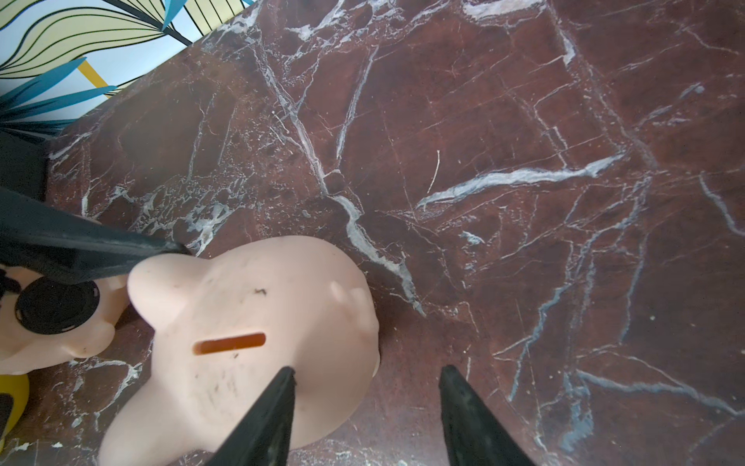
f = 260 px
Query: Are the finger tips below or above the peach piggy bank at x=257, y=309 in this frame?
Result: below
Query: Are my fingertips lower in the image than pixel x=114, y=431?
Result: no
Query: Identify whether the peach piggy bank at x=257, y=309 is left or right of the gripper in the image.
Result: left
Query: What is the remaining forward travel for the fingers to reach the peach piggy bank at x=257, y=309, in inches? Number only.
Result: 0.7
